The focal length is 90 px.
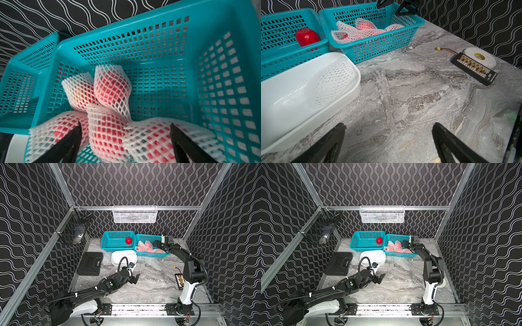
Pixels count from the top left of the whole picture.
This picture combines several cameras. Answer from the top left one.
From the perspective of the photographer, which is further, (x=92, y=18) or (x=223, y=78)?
(x=92, y=18)

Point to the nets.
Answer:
(111, 84)

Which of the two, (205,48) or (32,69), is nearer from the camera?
(205,48)

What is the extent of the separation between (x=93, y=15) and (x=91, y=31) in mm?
97

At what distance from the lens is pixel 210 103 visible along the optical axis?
0.464ft

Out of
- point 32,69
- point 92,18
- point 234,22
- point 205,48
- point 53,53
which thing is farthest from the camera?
point 32,69

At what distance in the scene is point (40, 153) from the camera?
0.154 meters

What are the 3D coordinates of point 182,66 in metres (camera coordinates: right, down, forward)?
(0.121, -0.028, 0.198)

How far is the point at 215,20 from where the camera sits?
0.127 meters

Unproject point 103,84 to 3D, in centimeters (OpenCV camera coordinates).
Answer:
(-4.2, 0.8, 17.0)

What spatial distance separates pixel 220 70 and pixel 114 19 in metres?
0.256

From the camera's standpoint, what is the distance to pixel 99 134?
0.152 meters

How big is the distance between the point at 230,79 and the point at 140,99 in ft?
0.485

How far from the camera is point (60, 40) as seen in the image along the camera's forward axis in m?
0.265

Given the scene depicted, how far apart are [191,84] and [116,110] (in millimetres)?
157

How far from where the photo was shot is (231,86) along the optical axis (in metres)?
0.110

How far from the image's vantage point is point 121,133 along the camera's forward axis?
147 mm

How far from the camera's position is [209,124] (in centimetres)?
14.1
